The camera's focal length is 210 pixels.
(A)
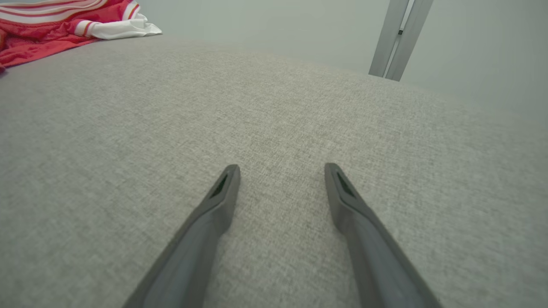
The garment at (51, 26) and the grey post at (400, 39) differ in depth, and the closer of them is the garment.
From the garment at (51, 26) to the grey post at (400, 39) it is 62.6 cm.
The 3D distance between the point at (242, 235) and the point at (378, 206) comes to 6.2 cm.
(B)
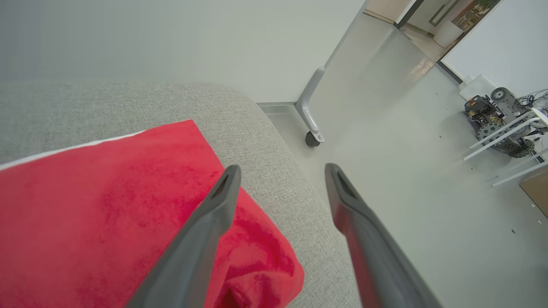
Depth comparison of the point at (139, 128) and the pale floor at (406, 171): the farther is the pale floor at (406, 171).
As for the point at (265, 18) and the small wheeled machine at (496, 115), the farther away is the small wheeled machine at (496, 115).
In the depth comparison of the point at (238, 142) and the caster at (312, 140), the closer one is the point at (238, 142).
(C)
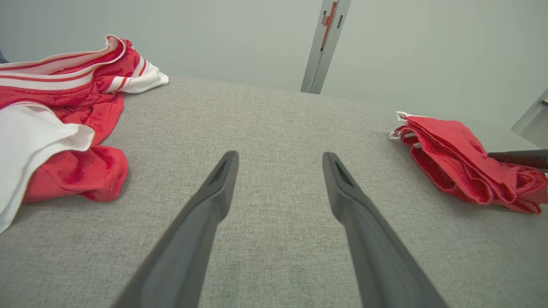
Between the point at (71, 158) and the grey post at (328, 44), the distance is 69.1 cm.
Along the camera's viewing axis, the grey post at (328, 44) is 66.2 cm out.
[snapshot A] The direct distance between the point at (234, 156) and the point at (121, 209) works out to 5.7 cm.
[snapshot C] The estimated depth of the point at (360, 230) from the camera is 6.6 cm.
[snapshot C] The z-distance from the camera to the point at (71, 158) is 16.2 cm.
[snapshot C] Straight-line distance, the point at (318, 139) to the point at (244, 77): 50.5 cm.
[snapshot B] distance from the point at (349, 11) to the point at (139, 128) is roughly 67.1 cm
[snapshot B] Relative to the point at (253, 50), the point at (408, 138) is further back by 70.7 cm.
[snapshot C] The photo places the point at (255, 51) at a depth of 66.0 cm.
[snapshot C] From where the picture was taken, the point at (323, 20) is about 62.0 cm away.
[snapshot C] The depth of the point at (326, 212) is 19.9 cm.
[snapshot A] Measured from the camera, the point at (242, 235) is 8.5 cm away.
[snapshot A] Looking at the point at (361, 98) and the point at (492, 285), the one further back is the point at (361, 98).
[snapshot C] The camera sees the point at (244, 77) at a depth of 70.7 cm.
